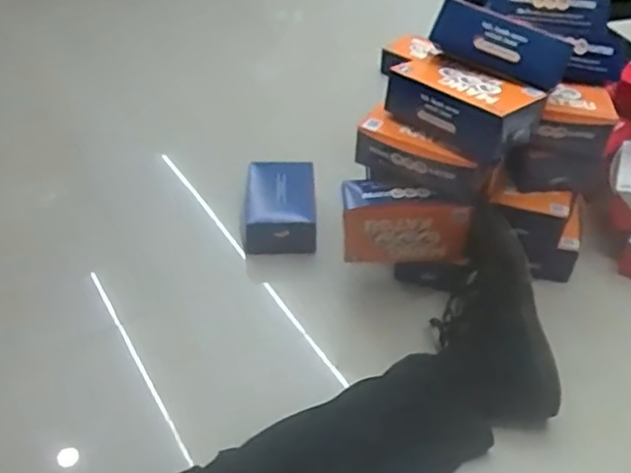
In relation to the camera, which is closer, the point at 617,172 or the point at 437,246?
the point at 437,246

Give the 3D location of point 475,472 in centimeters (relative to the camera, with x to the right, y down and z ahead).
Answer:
(18.3, 27.0, 75.8)

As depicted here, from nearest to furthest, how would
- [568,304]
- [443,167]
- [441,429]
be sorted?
[441,429] → [443,167] → [568,304]

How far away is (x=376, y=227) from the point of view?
899 mm

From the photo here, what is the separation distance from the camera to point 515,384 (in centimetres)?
79.8

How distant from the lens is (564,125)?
91.3cm

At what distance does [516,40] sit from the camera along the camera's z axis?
841 mm

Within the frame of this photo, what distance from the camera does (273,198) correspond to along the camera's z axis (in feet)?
3.489

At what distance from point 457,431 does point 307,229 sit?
0.384 meters

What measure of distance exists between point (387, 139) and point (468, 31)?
175mm

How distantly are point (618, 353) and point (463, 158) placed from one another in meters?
0.361

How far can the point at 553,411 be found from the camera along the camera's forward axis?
2.609ft

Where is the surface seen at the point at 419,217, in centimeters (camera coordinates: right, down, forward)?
(13.9, -2.6, 89.0)

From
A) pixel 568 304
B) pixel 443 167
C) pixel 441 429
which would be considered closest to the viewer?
pixel 441 429

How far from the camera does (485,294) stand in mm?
848

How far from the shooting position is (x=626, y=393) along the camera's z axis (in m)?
0.870

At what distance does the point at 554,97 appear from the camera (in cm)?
92.0

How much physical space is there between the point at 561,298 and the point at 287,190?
45.4cm

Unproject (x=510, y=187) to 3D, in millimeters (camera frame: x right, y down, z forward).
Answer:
(291, -73, 988)

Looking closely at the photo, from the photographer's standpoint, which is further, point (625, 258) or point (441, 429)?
point (625, 258)

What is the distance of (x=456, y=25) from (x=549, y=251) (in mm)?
360

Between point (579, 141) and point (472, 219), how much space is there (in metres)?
0.200

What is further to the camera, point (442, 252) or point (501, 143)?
point (442, 252)
